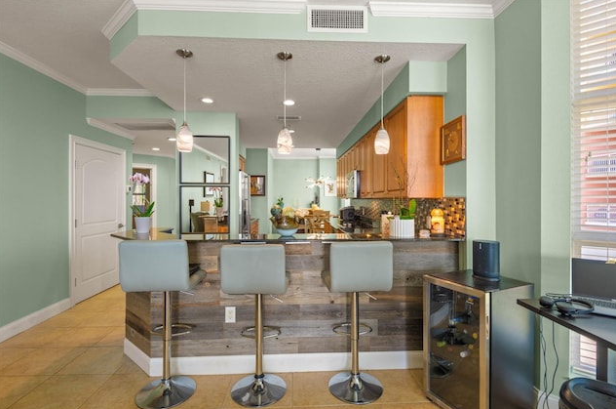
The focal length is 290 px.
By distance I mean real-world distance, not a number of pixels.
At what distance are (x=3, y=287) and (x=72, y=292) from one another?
3.07ft

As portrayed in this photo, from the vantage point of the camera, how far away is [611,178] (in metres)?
1.66

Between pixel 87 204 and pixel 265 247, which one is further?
pixel 87 204

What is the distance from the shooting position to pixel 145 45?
2.27 meters

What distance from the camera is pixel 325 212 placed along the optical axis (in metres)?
6.24

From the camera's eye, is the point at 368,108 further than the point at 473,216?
Yes

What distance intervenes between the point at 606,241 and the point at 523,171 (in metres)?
0.60

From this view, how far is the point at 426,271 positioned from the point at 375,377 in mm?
932

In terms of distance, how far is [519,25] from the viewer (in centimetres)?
202

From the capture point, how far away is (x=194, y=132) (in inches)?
155

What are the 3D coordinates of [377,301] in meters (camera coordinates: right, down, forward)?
(0.58, 0.81, 2.42)

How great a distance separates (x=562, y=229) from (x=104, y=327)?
422cm

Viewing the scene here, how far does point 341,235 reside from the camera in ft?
8.29

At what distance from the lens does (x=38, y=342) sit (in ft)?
9.33

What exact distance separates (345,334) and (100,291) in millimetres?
3902

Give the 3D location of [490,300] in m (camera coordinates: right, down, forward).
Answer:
(1.05, 0.55, 1.65)

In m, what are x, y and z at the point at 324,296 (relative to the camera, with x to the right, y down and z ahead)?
(0.14, 0.77, 2.42)

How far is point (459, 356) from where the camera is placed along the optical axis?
6.15 ft

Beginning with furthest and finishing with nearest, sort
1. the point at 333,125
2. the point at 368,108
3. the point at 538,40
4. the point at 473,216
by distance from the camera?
the point at 333,125
the point at 368,108
the point at 473,216
the point at 538,40

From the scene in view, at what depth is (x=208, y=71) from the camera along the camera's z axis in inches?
107

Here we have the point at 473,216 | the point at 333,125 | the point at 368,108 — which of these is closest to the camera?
the point at 473,216

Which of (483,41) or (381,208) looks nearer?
(483,41)

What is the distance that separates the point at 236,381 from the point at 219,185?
8.13ft
